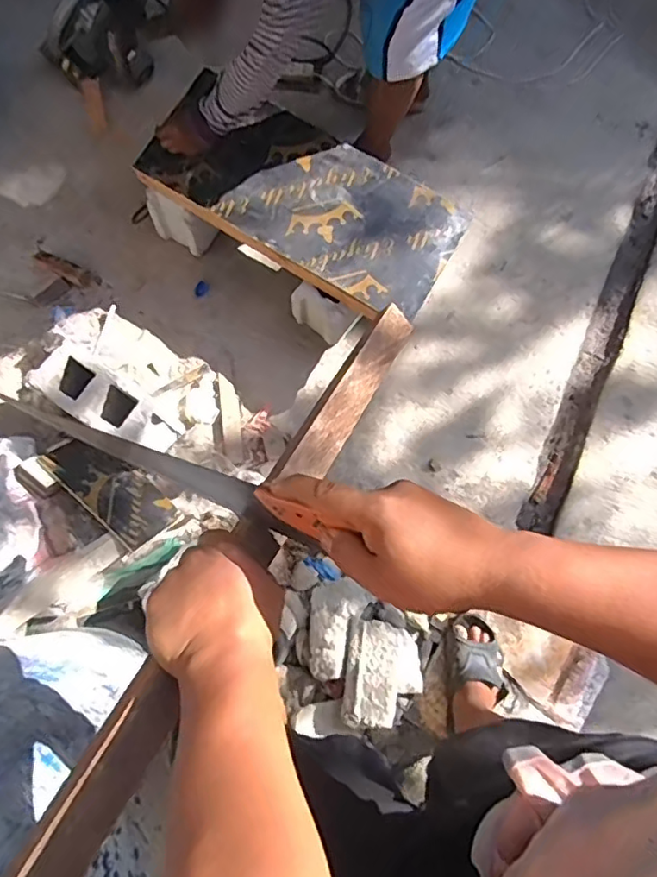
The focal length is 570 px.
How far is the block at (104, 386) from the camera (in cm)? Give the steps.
Edge pixels: (44, 360), (172, 445)
Actual size ≈ 33.1 cm
Apparent size = √((172 - 44)² + (445 - 360)²) = 154 px
Depth = focal length · actual size / apparent size = 570 · 33.1 / 154 = 122.5 cm
